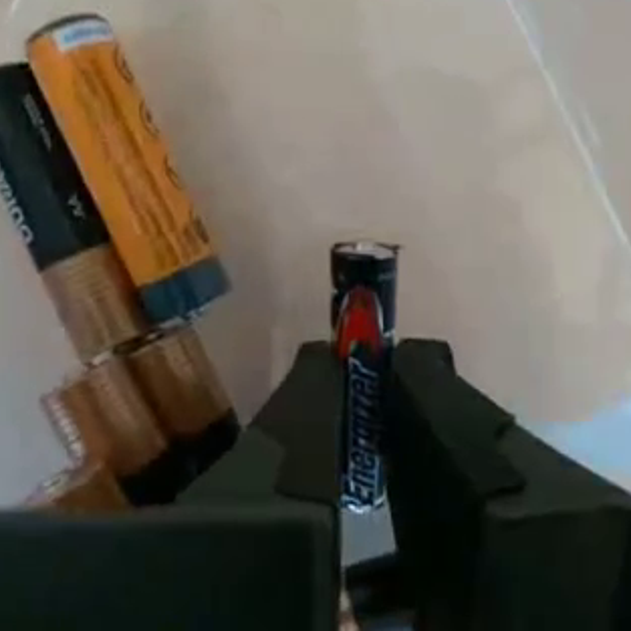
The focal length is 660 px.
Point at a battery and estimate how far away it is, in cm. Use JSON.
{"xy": [75, 57], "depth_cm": 10.4}
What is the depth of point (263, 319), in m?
0.133
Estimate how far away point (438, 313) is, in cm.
13.9
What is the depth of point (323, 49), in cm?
14.1
